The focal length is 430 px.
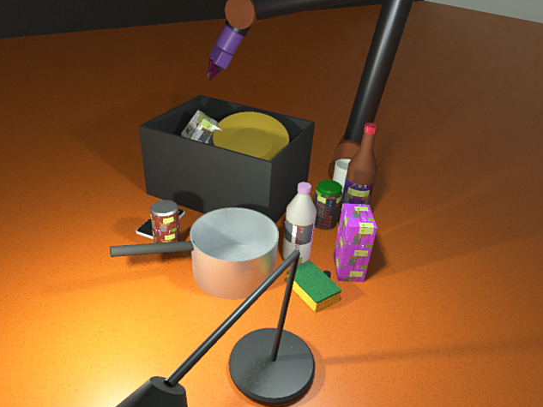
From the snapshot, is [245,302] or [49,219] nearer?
[245,302]

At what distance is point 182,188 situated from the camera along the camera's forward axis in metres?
1.21

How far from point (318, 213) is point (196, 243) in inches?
13.72

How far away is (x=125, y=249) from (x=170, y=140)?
38.3cm

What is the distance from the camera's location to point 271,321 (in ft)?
2.99

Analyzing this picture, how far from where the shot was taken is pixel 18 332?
849 millimetres

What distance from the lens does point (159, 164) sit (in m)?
1.21

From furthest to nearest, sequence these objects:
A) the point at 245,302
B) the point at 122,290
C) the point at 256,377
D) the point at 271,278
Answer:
the point at 122,290, the point at 256,377, the point at 271,278, the point at 245,302

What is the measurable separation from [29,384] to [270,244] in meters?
0.56

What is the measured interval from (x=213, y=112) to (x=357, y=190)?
1.844 feet

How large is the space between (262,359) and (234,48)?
99.2 cm

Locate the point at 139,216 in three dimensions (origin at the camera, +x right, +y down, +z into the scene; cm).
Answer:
(-36.6, 3.6, 119.5)

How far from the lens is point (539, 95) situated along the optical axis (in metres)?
2.35

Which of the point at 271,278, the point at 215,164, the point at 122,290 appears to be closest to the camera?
the point at 271,278

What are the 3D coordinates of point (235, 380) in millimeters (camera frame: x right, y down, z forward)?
(-65, 318, 775)

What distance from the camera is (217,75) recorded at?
2.28 meters

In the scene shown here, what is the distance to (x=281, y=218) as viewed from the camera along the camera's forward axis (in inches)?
48.32

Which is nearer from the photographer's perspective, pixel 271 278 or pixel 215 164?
pixel 271 278

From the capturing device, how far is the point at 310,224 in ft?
3.26

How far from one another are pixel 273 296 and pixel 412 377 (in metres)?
0.33

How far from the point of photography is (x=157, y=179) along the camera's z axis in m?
1.24

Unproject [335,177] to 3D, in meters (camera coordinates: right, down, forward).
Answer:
(0.197, -0.079, 1.317)
